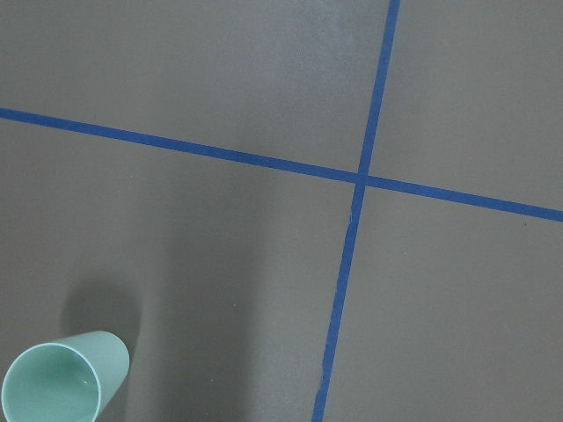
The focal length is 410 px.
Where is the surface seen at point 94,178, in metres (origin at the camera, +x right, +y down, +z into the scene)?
(-0.182, -0.031, 0.395)

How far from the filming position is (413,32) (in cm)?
39.9

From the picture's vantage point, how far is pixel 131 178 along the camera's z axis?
0.40 metres

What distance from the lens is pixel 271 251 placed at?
0.39 m

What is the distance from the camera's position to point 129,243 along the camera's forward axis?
39.2 centimetres

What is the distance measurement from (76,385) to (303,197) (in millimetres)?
273

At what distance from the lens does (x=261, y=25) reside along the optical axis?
0.40m

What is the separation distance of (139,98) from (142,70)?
0.03 m

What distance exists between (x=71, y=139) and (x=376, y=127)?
299 millimetres

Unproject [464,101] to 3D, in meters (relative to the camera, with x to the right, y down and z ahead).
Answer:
(0.179, -0.105, 0.396)

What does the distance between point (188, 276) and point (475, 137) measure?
1.012 feet

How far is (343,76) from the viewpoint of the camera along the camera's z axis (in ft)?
1.30

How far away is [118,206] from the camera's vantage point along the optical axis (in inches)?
15.52

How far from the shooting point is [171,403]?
385mm

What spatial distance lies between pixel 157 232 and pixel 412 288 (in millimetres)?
251

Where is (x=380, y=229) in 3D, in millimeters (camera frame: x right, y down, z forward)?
(95, 20, 391)

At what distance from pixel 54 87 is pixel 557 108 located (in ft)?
1.62

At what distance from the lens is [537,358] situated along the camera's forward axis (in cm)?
38.6
